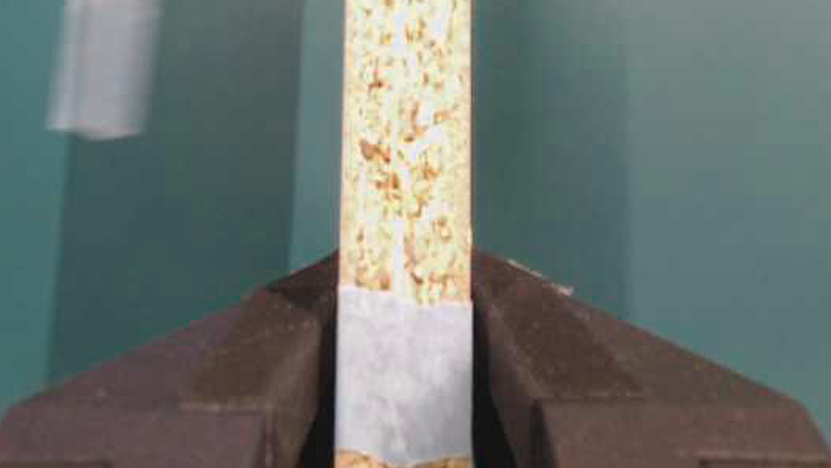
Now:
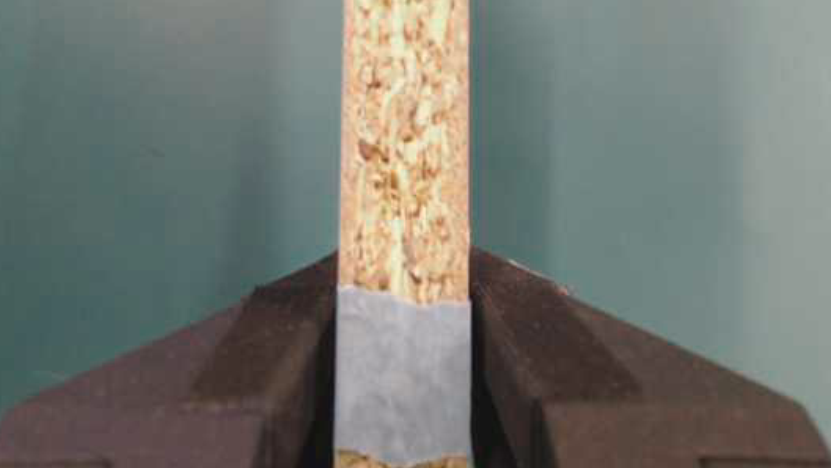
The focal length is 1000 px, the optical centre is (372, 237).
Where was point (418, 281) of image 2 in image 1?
moved
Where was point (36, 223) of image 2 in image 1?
hidden
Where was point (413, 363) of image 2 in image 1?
moved
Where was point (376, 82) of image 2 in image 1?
moved
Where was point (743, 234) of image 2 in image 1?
out of view
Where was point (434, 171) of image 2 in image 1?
moved
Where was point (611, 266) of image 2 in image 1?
out of view
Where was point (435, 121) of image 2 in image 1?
moved
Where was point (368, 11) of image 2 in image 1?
moved
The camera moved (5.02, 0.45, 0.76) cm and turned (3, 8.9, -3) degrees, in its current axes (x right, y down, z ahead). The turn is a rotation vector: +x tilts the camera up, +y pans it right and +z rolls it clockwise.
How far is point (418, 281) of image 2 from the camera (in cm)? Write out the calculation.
Same point in image 1: it moved, so can't triangulate
Depth ≈ 13.0 cm
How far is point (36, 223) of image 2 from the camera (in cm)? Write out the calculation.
Same point in image 1: hidden, so can't triangulate
Depth ≈ 21.5 cm
